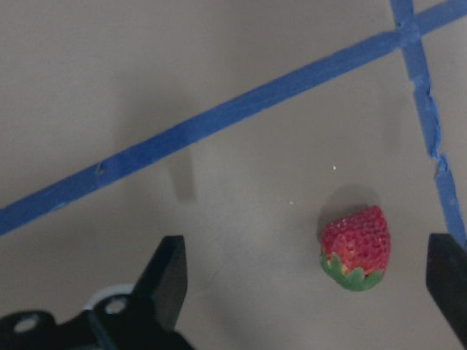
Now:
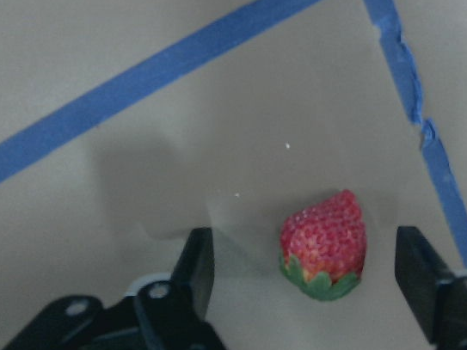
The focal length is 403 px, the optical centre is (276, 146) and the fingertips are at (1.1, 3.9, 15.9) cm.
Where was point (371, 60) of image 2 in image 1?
[405, 107]
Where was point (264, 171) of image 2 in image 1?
[314, 186]
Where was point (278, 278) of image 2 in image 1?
[317, 270]
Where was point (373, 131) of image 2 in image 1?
[400, 161]
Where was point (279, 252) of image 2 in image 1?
[321, 250]
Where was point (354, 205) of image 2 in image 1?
[382, 218]
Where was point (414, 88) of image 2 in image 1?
[435, 130]
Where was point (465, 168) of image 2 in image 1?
out of view
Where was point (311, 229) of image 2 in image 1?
[351, 234]
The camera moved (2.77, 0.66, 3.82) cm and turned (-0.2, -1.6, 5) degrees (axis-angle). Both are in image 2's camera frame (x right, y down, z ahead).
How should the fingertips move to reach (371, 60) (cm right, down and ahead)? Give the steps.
Match in image 1: (405, 107)
Lens distortion: small
Without the rotation = (405, 107) rotated by (0.2, 1.6, -5) degrees = (414, 94)
Parallax in x = 414 - 371 = 43 px
Pixels from centre = 414 - 276 = 138 px
Depth = (focal length * move right - pixels from centre * move ahead) / parallax = (403 * 2.77 - 138 * 3.82) / 43 = (1116.31 - 527.16) / 43 = 589.15 / 43 = 13.7 cm
Right of the camera = (x - centre x) * depth / focal length = (371 - 276) * 13.7 / 403 = 3.2 cm
Down from the camera = (y - centre y) * depth / focal length = (60 - 146) * 13.7 / 403 = -2.9 cm
Offset = (right, down, depth) - fingertips = (3.2, -2.9, 13.7) - (1.1, 3.9, 15.9) = (2.1, -6.8, -2.2) cm
Would the fingertips close on that exact spot? no
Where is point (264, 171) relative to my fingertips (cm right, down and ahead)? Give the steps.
Match in image 1: (314, 186)
Lens distortion: small
Without the rotation = (314, 186) rotated by (0.2, 1.6, -5) degrees = (329, 181)
Parallax in x = 329 - 264 = 65 px
Pixels from centre = 329 - 276 = 53 px
Depth = (focal length * move right - pixels from centre * move ahead) / parallax = (403 * 2.77 - 53 * 3.82) / 65 = (1116.31 - 202.46) / 65 = 913.85 / 65 = 14.1 cm
Right of the camera = (x - centre x) * depth / focal length = (264 - 276) * 14.1 / 403 = -0.4 cm
Down from the camera = (y - centre y) * depth / focal length = (171 - 146) * 14.1 / 403 = 0.9 cm
Offset = (right, down, depth) - fingertips = (-0.4, 0.9, 14.1) - (1.1, 3.9, 15.9) = (-1.5, -3.0, -1.8) cm
Would the fingertips close on that exact spot? no
